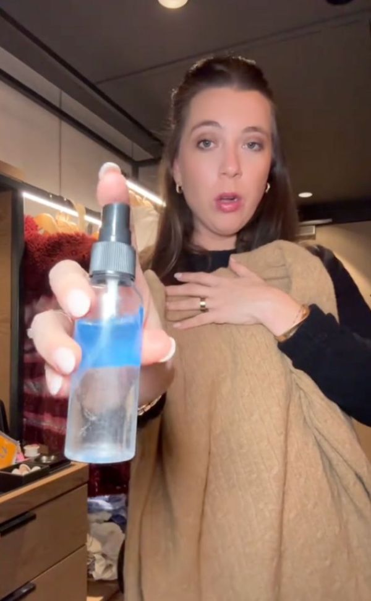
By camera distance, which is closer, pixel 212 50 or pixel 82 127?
pixel 212 50

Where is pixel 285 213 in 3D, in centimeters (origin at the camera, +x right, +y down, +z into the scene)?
(15, -13, 75)

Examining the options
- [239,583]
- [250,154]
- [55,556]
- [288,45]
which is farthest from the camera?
[288,45]

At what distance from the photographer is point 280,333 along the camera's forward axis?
59 centimetres

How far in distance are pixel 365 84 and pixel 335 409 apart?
1408 mm

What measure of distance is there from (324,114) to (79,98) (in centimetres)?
89

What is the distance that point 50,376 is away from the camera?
326 millimetres

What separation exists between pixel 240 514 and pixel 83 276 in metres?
0.37

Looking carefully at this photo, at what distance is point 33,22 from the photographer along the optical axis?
4.05ft

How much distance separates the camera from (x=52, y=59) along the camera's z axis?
1394mm

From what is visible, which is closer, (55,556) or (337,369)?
(337,369)

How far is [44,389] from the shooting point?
4.18 ft

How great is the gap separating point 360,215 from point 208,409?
117 inches

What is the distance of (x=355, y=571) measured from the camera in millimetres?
559

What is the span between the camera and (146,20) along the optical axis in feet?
4.16

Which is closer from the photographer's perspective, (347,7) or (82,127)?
(347,7)

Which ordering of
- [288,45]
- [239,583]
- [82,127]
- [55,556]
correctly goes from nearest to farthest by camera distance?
[239,583], [55,556], [288,45], [82,127]

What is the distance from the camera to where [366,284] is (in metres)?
3.31

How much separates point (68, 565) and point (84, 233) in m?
0.84

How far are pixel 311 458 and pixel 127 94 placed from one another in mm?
1433

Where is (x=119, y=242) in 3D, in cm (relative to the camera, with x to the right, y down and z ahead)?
(-4, -3, 30)

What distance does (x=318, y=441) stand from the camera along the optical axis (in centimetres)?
58

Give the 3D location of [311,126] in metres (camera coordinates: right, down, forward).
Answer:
(0.49, -0.68, 1.94)
